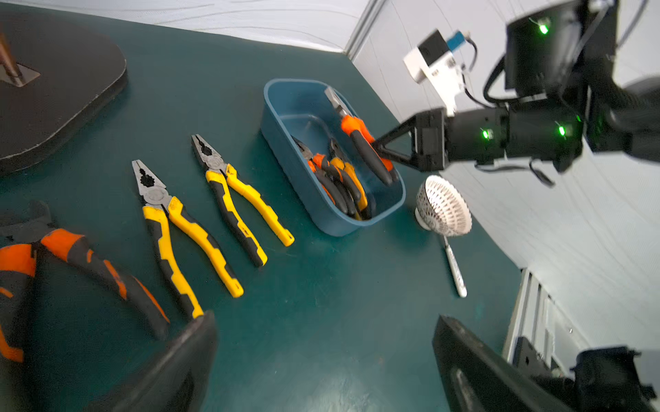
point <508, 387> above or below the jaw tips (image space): below
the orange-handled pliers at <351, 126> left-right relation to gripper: right
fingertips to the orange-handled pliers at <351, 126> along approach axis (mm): 250
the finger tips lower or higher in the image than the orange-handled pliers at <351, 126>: lower
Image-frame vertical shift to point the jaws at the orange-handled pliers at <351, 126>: up
